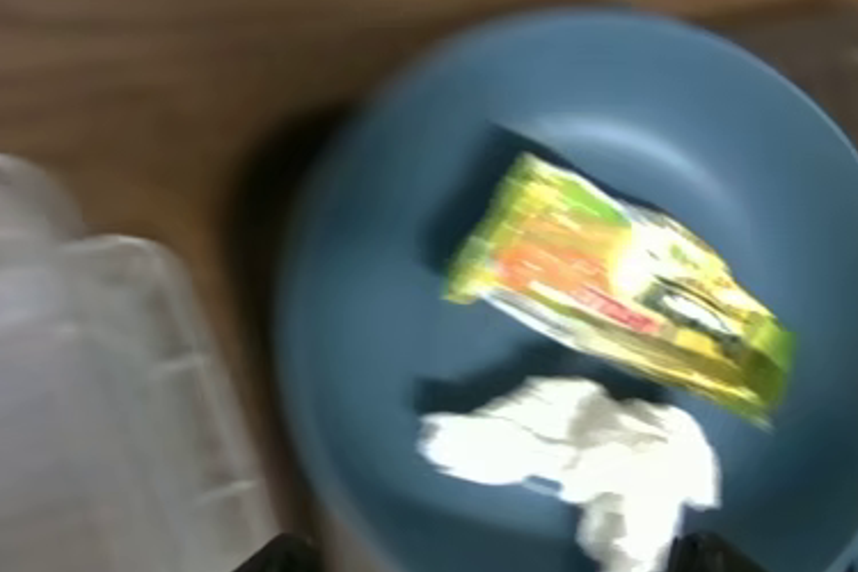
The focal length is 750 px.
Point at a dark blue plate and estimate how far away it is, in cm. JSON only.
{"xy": [609, 88], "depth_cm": 26.5}
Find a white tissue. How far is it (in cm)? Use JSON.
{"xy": [625, 451], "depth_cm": 23.6}
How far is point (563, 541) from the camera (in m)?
0.26
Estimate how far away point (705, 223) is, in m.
0.28
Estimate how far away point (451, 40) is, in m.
0.29
